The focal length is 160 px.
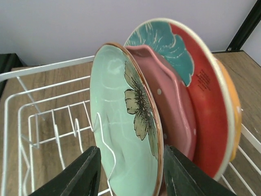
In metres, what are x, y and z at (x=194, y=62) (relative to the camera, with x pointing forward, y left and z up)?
(0.145, -0.060, 0.033)

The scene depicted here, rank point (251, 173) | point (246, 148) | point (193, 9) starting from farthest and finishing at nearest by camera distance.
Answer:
point (193, 9)
point (246, 148)
point (251, 173)

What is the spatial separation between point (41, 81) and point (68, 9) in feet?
0.61

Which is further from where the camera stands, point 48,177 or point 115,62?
point 48,177

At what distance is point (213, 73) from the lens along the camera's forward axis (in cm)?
12.4

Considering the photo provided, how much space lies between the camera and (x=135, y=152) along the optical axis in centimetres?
18.0

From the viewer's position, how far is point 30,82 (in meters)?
0.38

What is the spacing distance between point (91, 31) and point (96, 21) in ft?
0.11

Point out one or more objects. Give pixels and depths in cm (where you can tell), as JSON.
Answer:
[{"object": "pink plate", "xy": [175, 106], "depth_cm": 13.8}, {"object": "orange plate", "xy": [235, 118]}, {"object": "red-and-teal floral plate", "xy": [204, 81], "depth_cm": 14.1}, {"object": "mint green flower plate", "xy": [126, 122], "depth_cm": 19.3}]

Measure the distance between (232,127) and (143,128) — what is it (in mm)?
77

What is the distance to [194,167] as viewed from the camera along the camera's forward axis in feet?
0.22

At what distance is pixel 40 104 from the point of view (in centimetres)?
34.1

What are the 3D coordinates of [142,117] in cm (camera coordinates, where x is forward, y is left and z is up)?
(15.8, -1.3, -2.0)

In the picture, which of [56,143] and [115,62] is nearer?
[115,62]

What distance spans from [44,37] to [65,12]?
9.2 centimetres

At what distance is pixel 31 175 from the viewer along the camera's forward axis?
0.25 metres

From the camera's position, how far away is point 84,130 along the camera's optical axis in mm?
311

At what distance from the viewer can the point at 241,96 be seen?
15.61 inches
